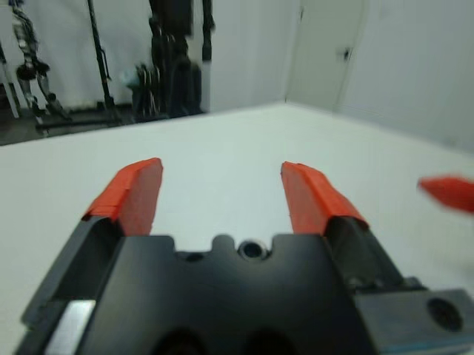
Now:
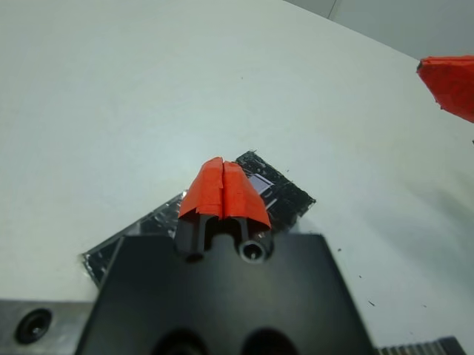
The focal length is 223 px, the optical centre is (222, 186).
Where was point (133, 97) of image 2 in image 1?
[231, 203]
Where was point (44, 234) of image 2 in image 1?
hidden
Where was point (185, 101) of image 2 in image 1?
[263, 202]
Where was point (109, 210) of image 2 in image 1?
hidden
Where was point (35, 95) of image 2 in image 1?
[177, 208]
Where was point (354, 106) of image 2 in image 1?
[384, 191]
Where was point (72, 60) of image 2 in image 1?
[187, 182]
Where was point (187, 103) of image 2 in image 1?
[265, 204]
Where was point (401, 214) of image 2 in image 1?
[442, 273]
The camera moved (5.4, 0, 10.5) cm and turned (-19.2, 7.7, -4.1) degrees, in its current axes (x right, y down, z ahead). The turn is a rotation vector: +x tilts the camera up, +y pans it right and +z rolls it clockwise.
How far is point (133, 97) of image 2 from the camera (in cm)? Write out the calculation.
Match in image 1: (231, 203)
Lens distortion: small
With the camera's turn undone = (231, 203) rotated by (19.2, -7.7, 4.1) degrees = (202, 126)
Shift in x = 202 − 133 = 69 px
Pixels from centre = 202 − 222 = -20 px
Depth = (focal length × move right − pixels from centre × move ahead) ÷ shift = (223 × 5.4 − (-20) × 10.5) ÷ 69 = (1204.2 − (-210)) ÷ 69 = 1414.2 ÷ 69 = 20.5 cm
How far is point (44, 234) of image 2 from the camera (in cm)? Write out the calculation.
Match in image 1: hidden, so can't triangulate
Depth ≈ 11.4 cm
